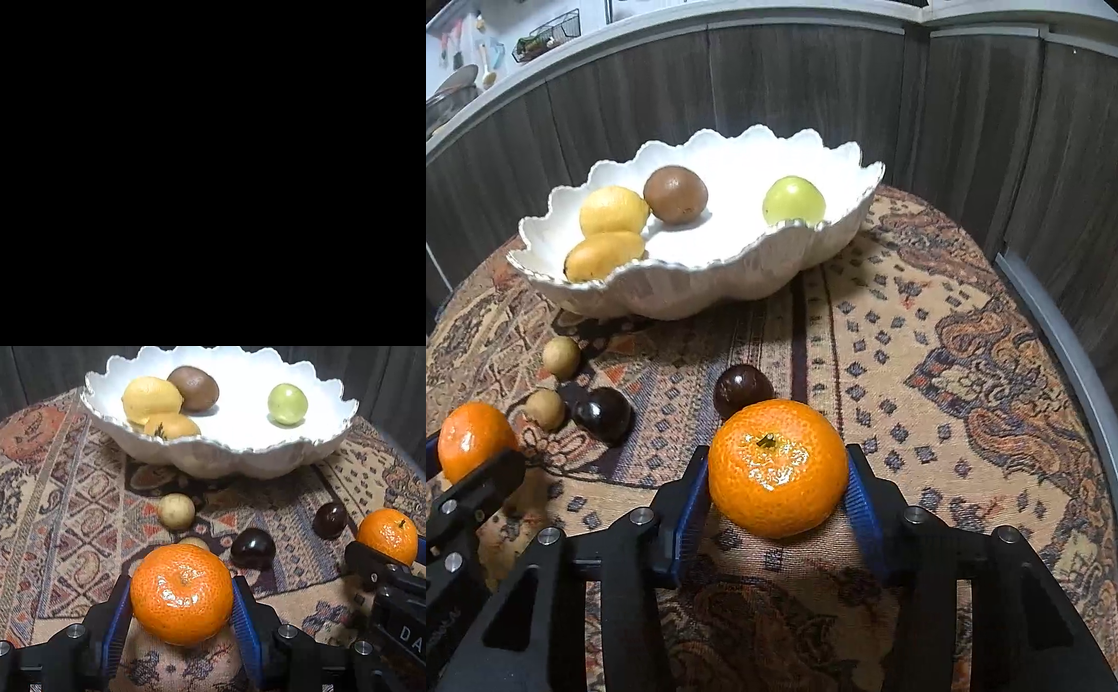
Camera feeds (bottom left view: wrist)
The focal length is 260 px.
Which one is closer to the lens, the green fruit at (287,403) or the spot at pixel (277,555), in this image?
spot at pixel (277,555)
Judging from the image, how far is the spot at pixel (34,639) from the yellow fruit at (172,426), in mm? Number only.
182
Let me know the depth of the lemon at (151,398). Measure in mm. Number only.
234
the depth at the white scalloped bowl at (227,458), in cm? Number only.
16.6
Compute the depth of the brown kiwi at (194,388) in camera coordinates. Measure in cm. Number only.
26.4
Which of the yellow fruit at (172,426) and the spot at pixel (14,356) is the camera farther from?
spot at pixel (14,356)
